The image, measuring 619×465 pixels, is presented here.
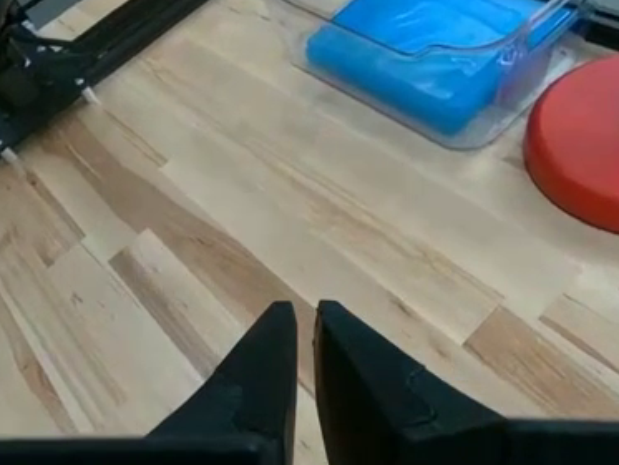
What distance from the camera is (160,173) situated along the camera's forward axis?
48.4 cm

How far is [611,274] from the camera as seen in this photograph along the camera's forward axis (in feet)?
1.159

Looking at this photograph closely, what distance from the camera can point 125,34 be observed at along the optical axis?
59.8cm

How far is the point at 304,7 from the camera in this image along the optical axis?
57.0 cm

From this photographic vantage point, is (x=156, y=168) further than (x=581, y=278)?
Yes

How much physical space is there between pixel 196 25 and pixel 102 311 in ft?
1.180

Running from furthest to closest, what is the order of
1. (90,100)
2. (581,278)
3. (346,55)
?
(90,100)
(346,55)
(581,278)

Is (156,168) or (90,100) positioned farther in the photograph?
(90,100)

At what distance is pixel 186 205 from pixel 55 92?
231mm

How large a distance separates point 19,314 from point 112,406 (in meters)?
0.131

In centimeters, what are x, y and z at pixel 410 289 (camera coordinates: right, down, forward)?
(6.7, 3.9, 37.3)

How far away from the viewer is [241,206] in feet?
1.453

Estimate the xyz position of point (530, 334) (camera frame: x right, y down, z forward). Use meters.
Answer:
(0.133, 0.062, 0.342)

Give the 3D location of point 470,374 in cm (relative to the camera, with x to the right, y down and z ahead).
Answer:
(9.6, 8.5, 33.5)

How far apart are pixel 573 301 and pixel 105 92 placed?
0.490m

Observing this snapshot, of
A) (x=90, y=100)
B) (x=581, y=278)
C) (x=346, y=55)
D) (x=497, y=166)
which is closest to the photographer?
(x=581, y=278)

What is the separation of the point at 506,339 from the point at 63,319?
32.6cm

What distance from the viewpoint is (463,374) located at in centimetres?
33.6

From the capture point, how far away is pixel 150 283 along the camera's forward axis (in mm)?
418

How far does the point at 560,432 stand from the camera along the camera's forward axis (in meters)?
0.036

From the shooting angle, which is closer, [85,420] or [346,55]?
[85,420]

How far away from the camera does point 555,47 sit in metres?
0.461
